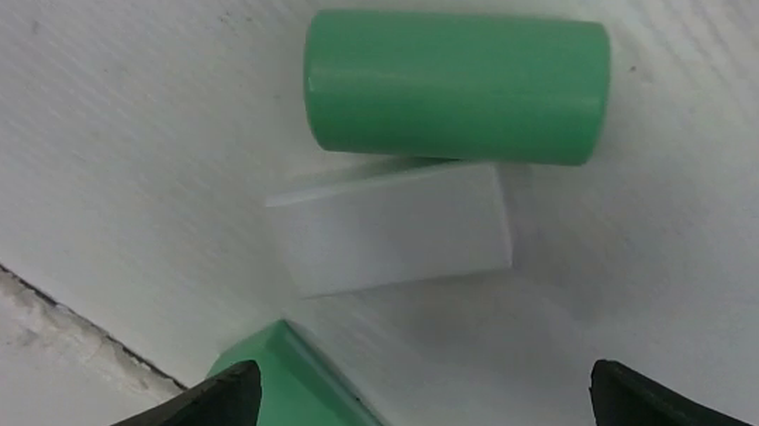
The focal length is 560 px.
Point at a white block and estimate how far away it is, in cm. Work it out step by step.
Pixel: (392, 229)
Edge pixels: (276, 244), (507, 211)
Span in pixels = sqrt((507 - 276)^2 + (244 - 211)^2) = 233 px
Actual span ≈ 6.5 cm
Depth = focal length * actual span / span in pixels = 560 * 6.5 / 233 = 15.6 cm
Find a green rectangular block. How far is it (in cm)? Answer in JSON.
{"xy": [300, 421], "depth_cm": 17.2}
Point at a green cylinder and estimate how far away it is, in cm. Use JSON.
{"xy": [455, 85], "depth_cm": 10.8}
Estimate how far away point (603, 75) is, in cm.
10.6
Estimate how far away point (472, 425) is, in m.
0.18
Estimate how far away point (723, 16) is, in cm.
11.5
